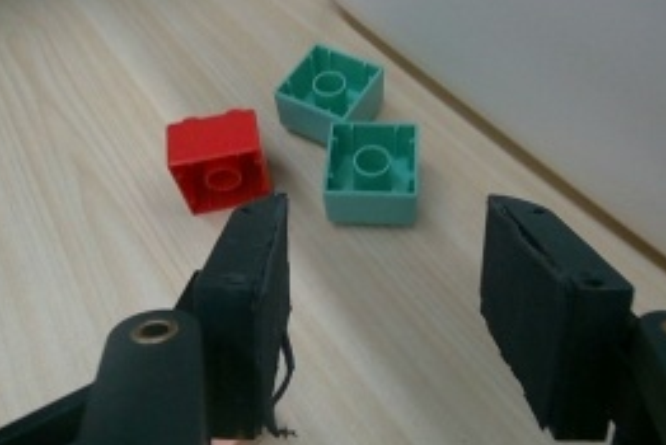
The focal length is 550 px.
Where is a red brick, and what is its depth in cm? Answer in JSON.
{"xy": [214, 158], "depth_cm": 18.5}
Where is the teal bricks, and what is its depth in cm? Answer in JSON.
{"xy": [374, 174], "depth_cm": 18.9}
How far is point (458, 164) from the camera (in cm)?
21.5
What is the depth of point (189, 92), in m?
0.245
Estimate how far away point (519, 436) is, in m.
0.160
